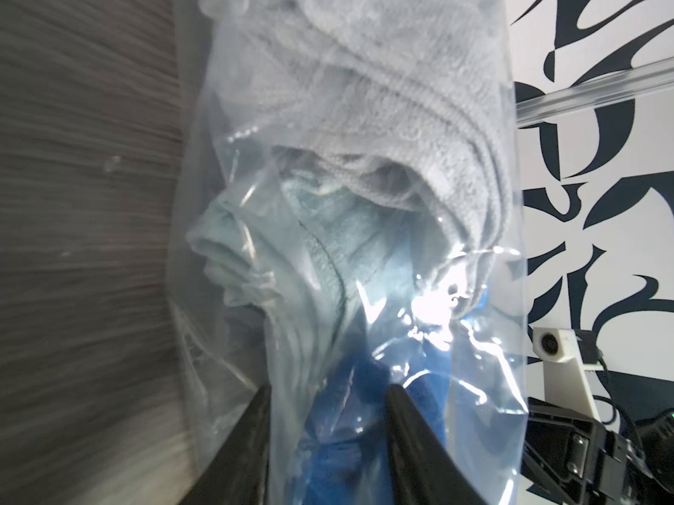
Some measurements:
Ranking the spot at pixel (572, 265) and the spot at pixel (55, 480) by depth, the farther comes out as the spot at pixel (572, 265).
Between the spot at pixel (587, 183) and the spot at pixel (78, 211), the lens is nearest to the spot at pixel (78, 211).
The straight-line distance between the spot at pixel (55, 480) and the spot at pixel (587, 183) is 0.752 meters.
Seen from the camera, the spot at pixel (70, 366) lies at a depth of 0.076 meters.
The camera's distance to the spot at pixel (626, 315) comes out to 0.525 meters.
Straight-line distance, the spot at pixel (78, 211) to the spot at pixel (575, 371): 0.383 meters.
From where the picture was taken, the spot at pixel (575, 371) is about 0.283 meters away.
